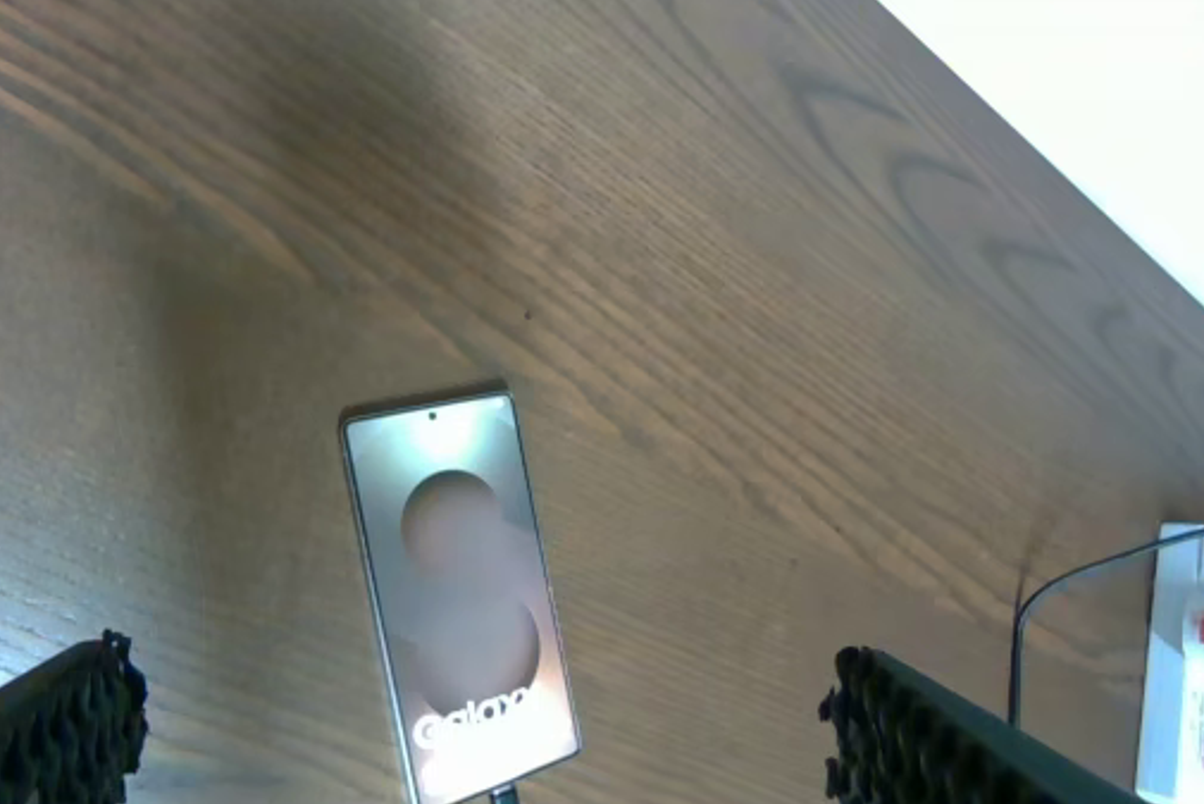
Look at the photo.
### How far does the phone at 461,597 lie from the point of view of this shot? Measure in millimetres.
About 322 millimetres.

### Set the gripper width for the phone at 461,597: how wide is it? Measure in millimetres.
Roughly 76 millimetres.

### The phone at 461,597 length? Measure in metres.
That's around 0.160 metres.

